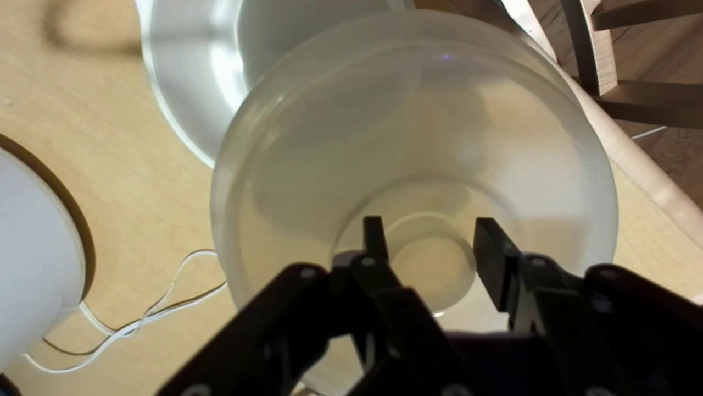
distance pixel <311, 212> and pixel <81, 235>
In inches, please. 17.2
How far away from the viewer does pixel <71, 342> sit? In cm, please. 54.2
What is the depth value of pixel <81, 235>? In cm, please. 47.3
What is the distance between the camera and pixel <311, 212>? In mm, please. 161
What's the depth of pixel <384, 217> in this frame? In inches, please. 6.4
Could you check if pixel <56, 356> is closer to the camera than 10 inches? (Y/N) N.
